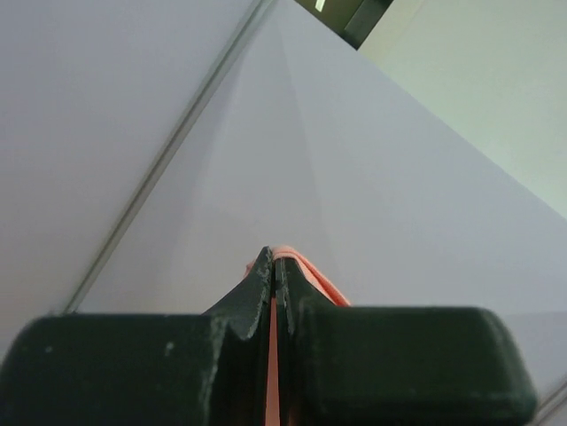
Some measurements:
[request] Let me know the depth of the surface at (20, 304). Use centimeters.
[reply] 65.7 cm
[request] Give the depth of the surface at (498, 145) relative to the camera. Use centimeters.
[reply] 115.2 cm
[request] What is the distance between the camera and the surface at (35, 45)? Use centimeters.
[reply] 35.8 cm
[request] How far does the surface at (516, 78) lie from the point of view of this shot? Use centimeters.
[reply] 110.6 cm
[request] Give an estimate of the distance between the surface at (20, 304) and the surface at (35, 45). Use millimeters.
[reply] 519 mm
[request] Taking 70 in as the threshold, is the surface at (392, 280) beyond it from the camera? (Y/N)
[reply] N
